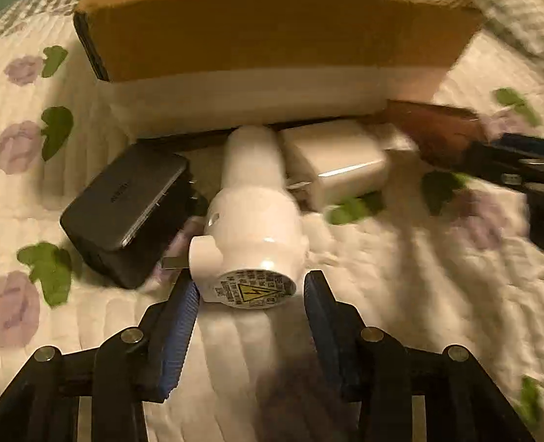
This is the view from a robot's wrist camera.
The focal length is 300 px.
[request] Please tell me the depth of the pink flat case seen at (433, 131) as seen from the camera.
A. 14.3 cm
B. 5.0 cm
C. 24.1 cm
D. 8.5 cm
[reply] A.
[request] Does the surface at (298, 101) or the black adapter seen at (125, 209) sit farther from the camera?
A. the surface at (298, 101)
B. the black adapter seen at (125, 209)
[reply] A.
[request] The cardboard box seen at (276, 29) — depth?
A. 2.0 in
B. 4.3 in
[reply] B.
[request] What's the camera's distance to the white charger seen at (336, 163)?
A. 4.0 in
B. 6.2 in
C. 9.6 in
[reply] B.
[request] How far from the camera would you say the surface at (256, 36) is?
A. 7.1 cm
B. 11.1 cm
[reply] B.
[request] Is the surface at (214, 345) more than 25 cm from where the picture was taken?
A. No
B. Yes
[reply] A.
